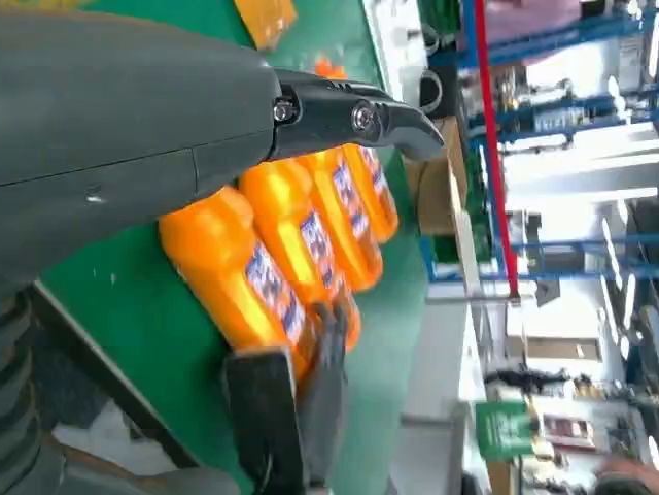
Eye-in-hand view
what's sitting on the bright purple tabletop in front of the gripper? the tabletop isn't purple, it's green, and it has orange bottles on it.
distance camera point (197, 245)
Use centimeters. 33.8
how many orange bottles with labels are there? four bottles
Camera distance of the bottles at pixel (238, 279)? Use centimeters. 36.2
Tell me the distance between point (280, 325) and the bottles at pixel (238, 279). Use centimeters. 6.8
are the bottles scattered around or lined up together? they're lined up side by side, close together.
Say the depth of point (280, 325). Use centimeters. 40.3
